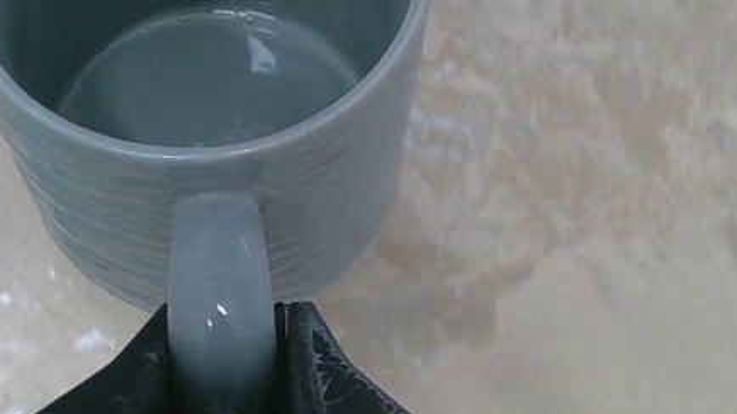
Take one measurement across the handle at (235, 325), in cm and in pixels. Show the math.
Physical size ≈ 1.6 cm
Edges: (168, 331), (273, 322)
Size in pixels = √((273 - 168)² + (331 - 322)²) = 105 px
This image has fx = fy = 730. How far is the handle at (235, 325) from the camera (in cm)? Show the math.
Depth = focal length · physical size / size in pixels = 730 · 1.6 / 105 = 11.1 cm
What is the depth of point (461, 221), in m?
0.239
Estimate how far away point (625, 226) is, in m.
0.243
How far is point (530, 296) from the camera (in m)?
0.242
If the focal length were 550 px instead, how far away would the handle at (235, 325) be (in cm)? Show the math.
Depth = focal length · physical size / size in pixels = 550 · 1.6 / 105 = 8.4 cm
